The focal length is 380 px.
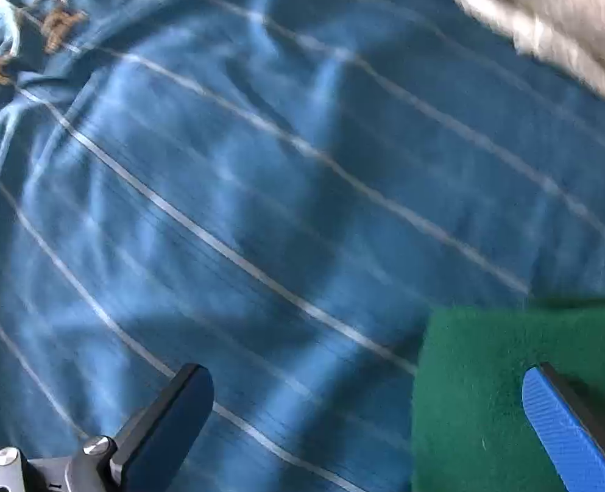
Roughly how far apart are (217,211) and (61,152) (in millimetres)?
135

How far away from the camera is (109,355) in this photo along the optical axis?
0.594 ft

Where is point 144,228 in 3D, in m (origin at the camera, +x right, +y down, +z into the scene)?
(-0.089, -0.010, 0.197)

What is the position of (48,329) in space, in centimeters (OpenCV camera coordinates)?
(-15.9, 4.8, 18.8)

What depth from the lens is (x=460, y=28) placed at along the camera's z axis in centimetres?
22.3

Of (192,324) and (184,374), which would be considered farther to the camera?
(192,324)

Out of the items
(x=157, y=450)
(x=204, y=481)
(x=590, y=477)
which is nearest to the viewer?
(x=590, y=477)

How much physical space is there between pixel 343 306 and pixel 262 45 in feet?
0.57

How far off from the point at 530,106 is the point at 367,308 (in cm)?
17.3

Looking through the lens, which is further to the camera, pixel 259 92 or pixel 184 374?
pixel 259 92

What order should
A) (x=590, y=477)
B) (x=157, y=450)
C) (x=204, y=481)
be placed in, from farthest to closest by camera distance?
(x=204, y=481), (x=157, y=450), (x=590, y=477)

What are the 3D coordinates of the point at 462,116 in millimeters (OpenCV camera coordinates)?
(94, -80, 202)

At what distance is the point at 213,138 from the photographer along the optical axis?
0.679ft

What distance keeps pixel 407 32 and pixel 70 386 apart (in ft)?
1.01

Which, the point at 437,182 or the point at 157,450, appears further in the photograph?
the point at 437,182

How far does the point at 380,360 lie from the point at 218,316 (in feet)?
0.27

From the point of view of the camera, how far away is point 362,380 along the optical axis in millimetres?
168

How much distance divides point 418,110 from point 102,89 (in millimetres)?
219

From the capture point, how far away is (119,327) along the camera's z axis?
0.18m

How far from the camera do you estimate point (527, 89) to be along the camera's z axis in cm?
20.7

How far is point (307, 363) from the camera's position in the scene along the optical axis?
173 millimetres

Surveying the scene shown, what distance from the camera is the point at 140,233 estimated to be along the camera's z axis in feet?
0.65

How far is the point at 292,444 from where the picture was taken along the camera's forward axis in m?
0.16
